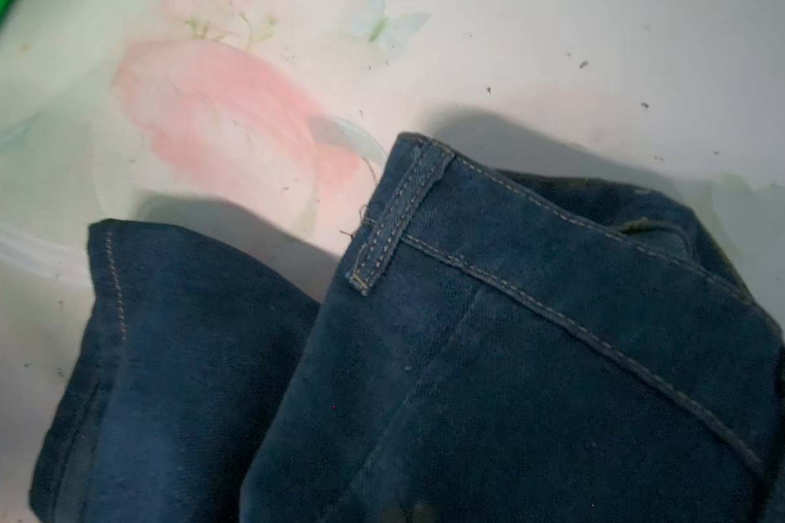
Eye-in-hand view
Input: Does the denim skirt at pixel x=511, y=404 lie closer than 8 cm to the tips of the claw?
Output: yes
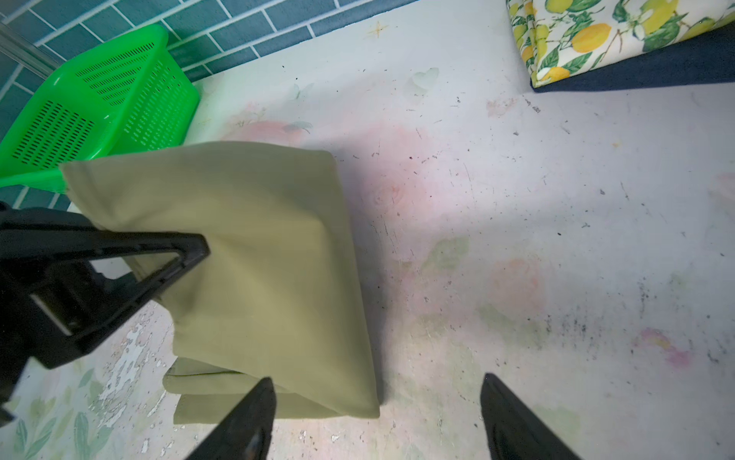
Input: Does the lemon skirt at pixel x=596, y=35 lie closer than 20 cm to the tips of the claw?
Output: no
